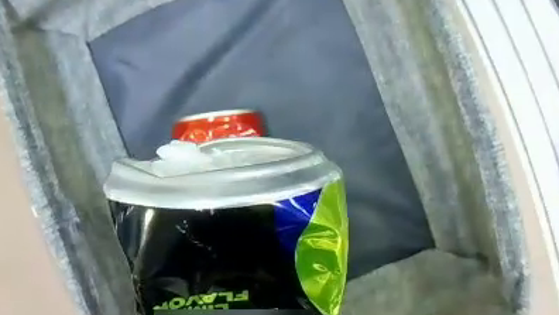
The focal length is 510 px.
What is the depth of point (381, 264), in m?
0.300
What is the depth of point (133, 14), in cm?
30.9
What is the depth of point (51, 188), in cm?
25.9
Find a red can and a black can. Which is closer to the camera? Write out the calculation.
Red can: pixel (220, 123), depth ≈ 26.3 cm
Black can: pixel (226, 238), depth ≈ 10.5 cm
Depths: 10.5 < 26.3
Answer: black can
